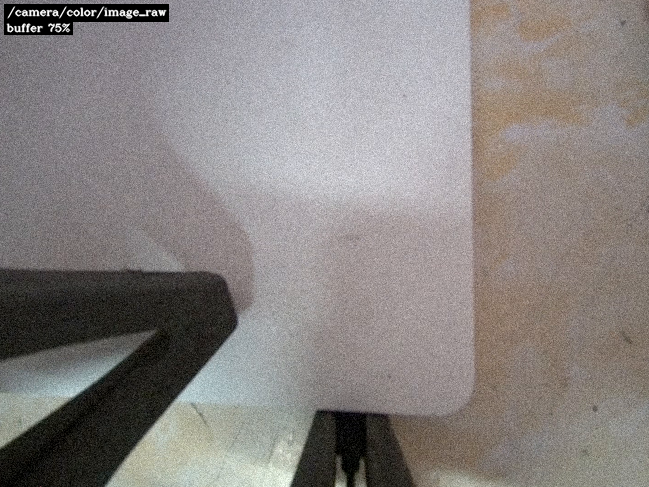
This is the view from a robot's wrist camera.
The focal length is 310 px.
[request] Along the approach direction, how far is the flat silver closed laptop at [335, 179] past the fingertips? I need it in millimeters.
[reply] 22
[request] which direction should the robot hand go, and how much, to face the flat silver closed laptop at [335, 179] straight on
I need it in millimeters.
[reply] 4 left, then 68 up
